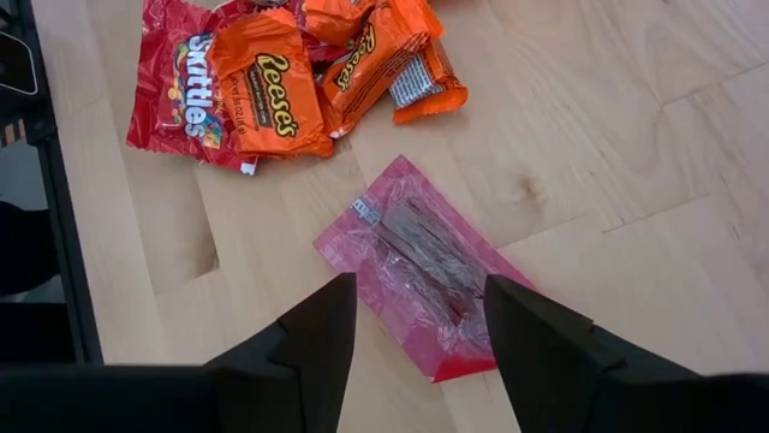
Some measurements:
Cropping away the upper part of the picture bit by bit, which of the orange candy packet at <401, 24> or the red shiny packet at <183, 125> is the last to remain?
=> the red shiny packet
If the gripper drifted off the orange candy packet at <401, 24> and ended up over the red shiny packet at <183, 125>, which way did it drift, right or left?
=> left
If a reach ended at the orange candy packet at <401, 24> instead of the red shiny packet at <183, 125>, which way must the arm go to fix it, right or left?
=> left
